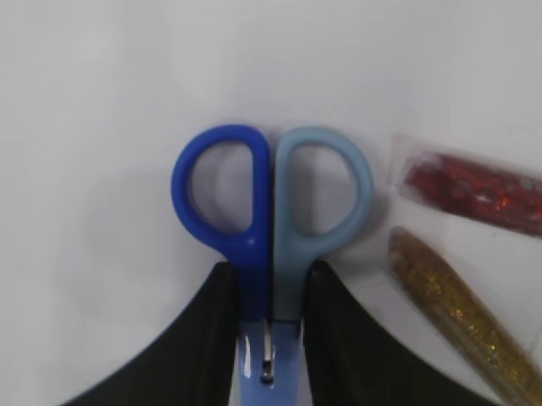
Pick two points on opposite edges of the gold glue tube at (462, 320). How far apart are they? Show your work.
Physical size ≈ 1.3 cm
Endpoints: (445, 336), (482, 303)
Size in the image = √((482 − 445)² + (336 − 303)²) = 50 px
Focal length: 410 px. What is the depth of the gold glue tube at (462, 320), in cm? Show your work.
Distance from the camera = focal length × physical size / size in the image = 410 × 1.3 / 50 = 10.7 cm
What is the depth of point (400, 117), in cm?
10.8
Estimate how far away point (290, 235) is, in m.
0.11
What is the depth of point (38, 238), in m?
0.12
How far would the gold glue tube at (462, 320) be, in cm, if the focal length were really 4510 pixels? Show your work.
Distance from the camera = focal length × physical size / size in the image = 4510 × 1.3 / 50 = 117.3 cm
